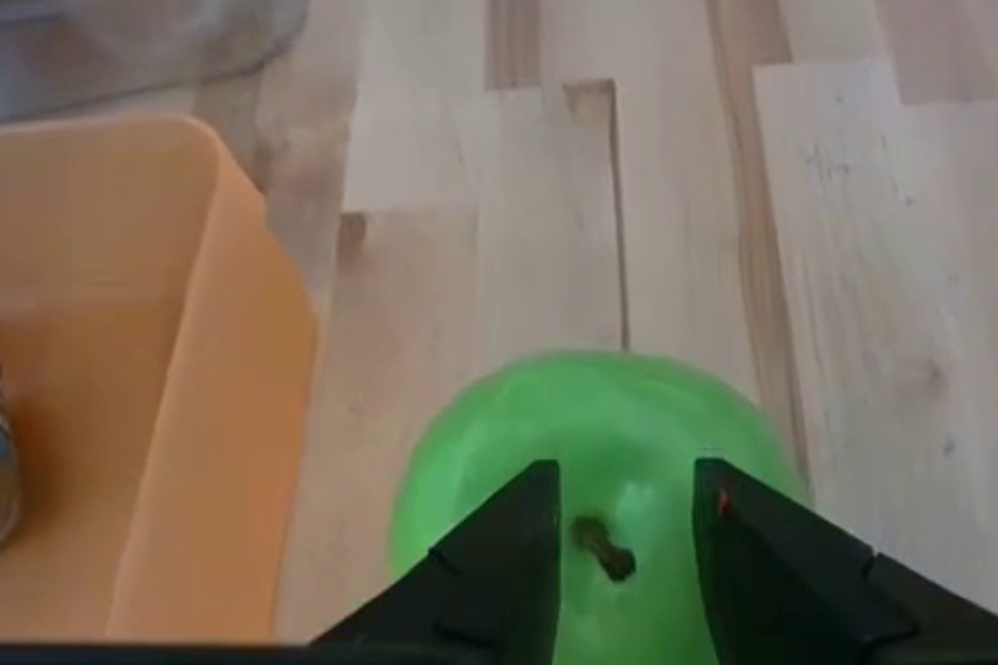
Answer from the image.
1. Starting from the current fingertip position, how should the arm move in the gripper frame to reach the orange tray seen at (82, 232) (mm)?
Travel 141 millimetres left, 18 millimetres up and 104 millimetres forward.
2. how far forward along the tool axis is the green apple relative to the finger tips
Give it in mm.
Still 16 millimetres.
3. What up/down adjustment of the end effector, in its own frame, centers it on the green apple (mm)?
Moving 4 millimetres up aligns it.
